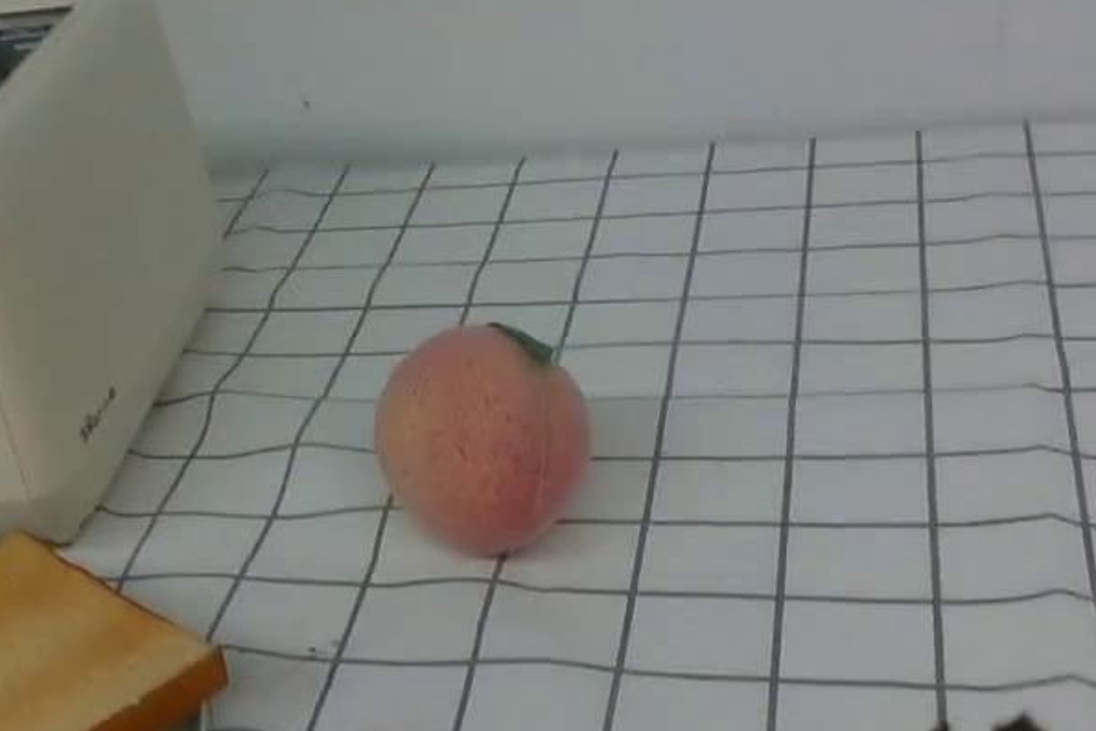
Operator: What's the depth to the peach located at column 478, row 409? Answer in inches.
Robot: Roughly 21.5 in
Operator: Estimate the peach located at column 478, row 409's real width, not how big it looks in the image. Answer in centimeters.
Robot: Roughly 7.1 cm
